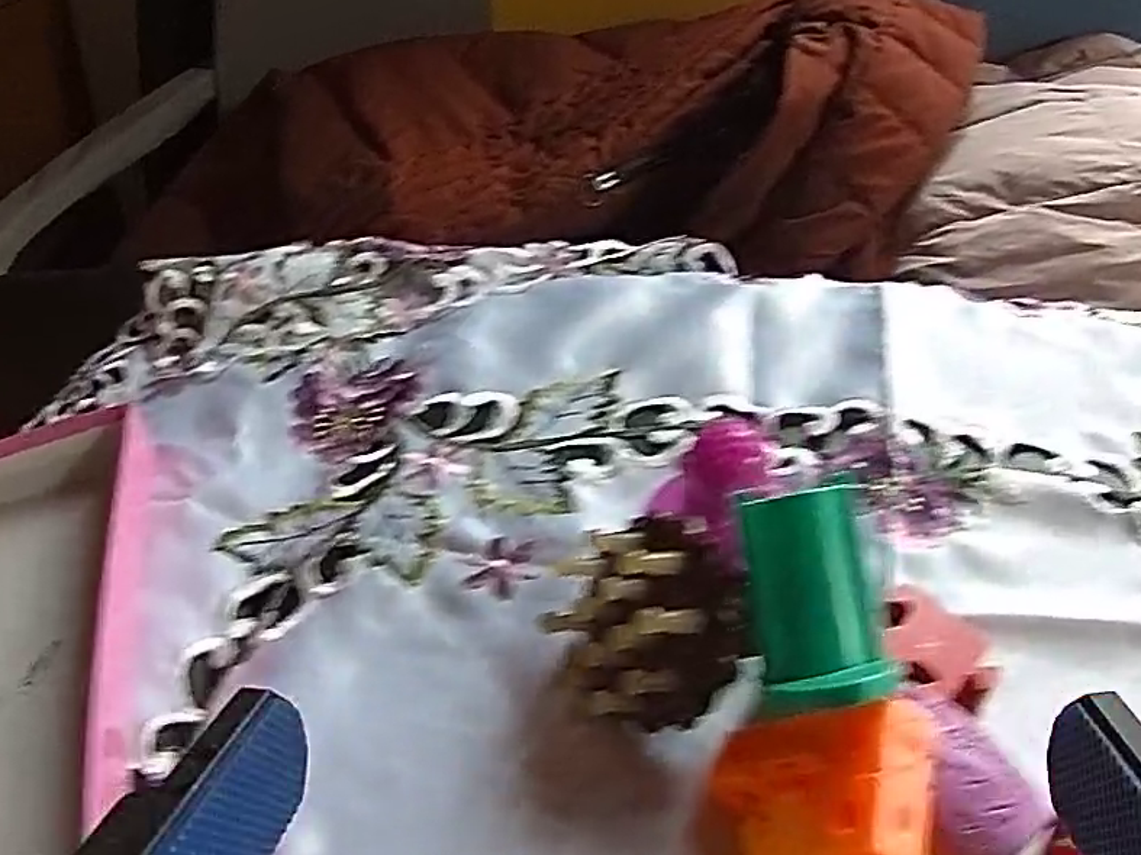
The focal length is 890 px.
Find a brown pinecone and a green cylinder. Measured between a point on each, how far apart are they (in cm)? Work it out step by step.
Brown pinecone: pixel (647, 625), depth ≈ 23.0 cm
Green cylinder: pixel (814, 596), depth ≈ 22.9 cm
Gap in the image plane ≈ 4.4 cm
Depth gap = 23.0 − 22.9 = 0.1 cm
Total distance = √(gap in the image plane² + depth gap²) = √(4.4² + 0.1²) = 4.4 cm
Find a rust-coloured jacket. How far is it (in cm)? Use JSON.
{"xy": [625, 118], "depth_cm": 66.4}
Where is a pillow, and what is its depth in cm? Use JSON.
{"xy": [1118, 205], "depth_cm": 54.1}
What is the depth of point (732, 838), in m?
0.229
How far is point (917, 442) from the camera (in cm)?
35.7
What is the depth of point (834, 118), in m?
0.612
